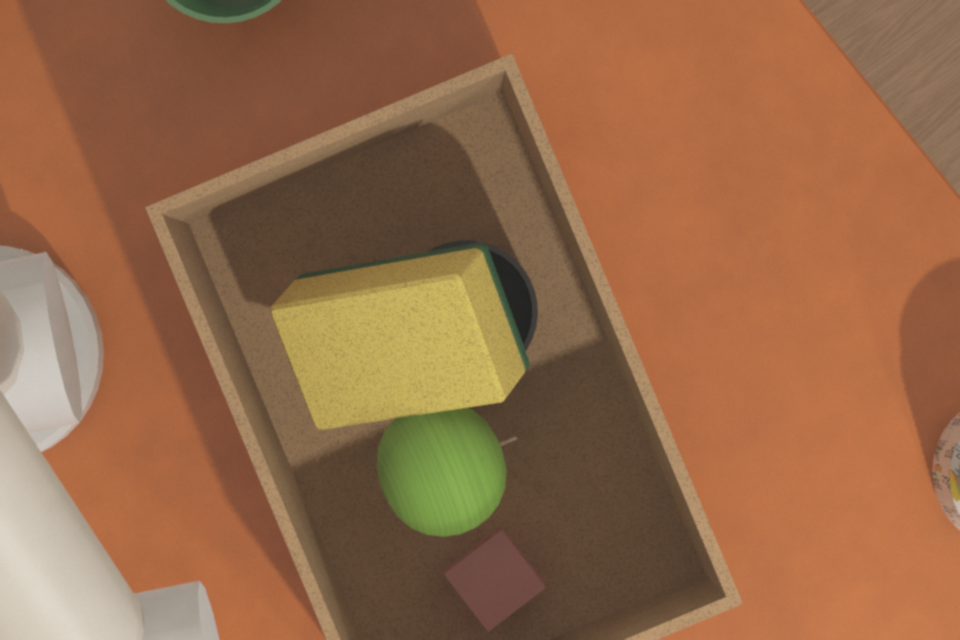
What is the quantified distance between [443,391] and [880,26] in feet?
3.39

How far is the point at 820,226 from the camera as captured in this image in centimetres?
199.0

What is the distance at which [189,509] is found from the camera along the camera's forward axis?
6.529ft

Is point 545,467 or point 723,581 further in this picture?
point 545,467

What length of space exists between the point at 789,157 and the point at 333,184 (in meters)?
0.25

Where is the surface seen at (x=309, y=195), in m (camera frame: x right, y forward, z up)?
(-0.094, 1.987, 0.068)

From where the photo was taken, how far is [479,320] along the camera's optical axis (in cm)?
183.7

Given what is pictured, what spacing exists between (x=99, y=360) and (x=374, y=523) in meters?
0.17

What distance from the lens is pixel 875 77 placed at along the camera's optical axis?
2.80 meters

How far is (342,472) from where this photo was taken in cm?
198.7

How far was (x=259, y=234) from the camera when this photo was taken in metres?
1.99

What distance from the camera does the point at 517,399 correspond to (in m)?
1.99

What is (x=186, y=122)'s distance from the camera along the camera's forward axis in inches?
78.35

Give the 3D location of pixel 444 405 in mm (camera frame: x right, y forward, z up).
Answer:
(-18, 1863, -44)

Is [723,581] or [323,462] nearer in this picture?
[723,581]

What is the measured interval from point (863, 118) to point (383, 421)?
12.28 inches

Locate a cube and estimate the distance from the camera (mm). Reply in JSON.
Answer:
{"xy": [494, 578], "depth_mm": 1948}

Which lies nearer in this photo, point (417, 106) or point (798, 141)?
point (417, 106)
